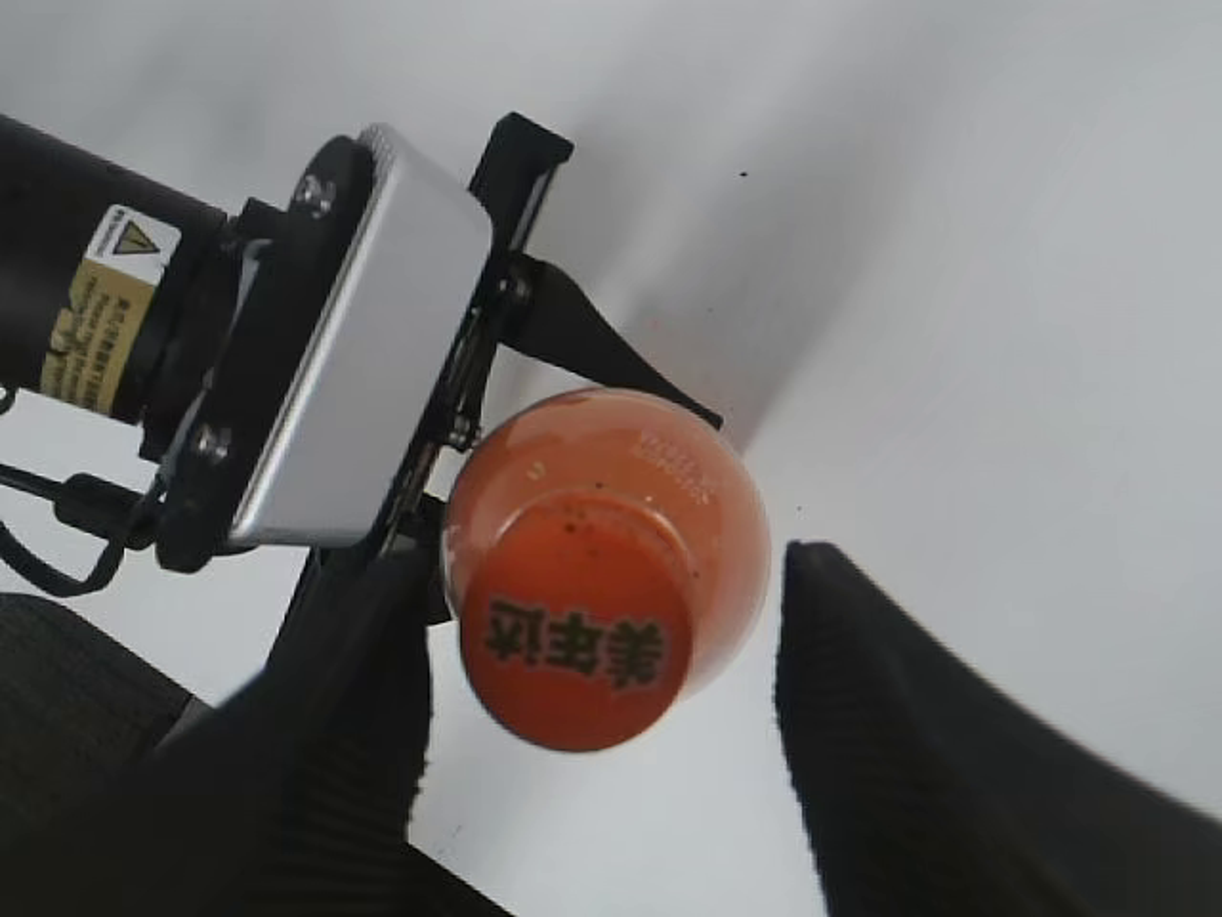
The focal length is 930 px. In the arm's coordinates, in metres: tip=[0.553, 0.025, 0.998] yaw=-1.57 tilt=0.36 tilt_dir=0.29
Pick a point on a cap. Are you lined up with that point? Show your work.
Cap: at (583, 642)
Where the gripper would land: (606, 620)
Offset right in the picture ≈ -0.002 m
Offset up in the picture ≈ -0.001 m
Picture right, in the arm's axes = (cos(yaw), sin(yaw)) = (cos(-1.57), sin(-1.57)) = (0.001, -1.000)
Picture up, in the arm's axes = (-sin(yaw), cos(yaw)) = (1.000, 0.001)
Move = offset right × picture right + offset up × picture up = -0.002 × (0.001, -1.000) + (-0.001) × (1.000, 0.001) = (-0.001, 0.002) m
Goal = tip + move = (0.553, 0.025) + (-0.001, 0.002) = (0.552, 0.027) m
Distance to move = √((-0.001)² + 0.002²) = 0.002 m
Lined up (within 0.02 m)? 0.002 < 0.02, so yes
